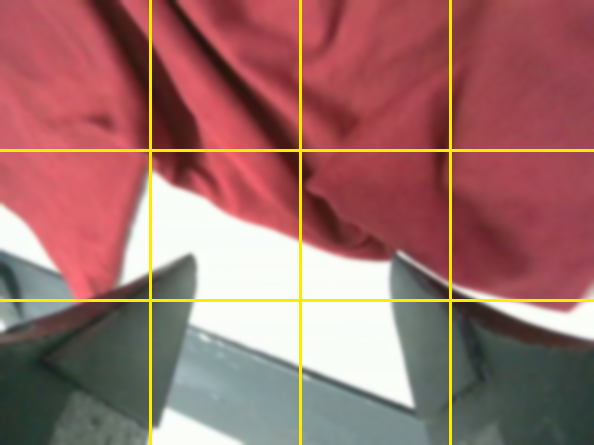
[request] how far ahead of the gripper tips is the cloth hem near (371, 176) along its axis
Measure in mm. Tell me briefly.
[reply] 32 mm ahead.
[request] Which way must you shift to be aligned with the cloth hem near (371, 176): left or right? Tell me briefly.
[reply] Right!
